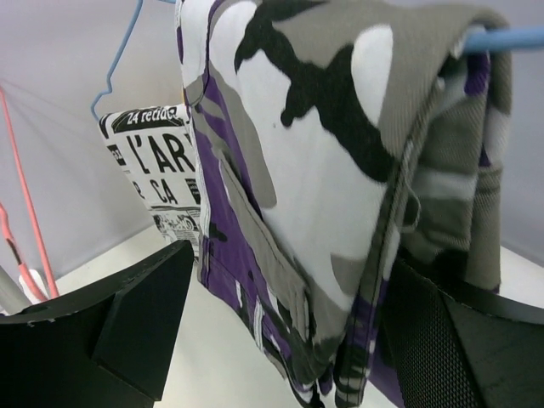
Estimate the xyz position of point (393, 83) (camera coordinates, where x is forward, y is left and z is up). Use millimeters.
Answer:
(72, -26, 26)

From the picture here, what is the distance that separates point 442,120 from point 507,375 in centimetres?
5.5

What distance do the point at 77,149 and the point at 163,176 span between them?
202mm

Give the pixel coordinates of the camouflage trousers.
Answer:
[323, 170]

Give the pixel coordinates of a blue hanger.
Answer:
(511, 38)

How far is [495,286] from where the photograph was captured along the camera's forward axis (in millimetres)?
98

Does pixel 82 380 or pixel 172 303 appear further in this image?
pixel 172 303

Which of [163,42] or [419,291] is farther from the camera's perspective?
[163,42]

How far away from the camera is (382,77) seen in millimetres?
74

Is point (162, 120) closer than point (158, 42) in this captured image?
Yes

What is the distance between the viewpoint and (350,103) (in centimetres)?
8.0

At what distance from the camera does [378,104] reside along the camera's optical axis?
7.5 centimetres

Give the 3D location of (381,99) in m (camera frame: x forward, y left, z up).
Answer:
(0.074, -0.023, 0.023)

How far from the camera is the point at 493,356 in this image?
0.063 m

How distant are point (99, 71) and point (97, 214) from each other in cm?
24.7

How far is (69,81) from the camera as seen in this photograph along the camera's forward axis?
18.73 inches

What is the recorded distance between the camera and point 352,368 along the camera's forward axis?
0.372ft

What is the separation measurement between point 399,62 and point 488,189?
0.042 m

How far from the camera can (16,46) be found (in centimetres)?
42.3
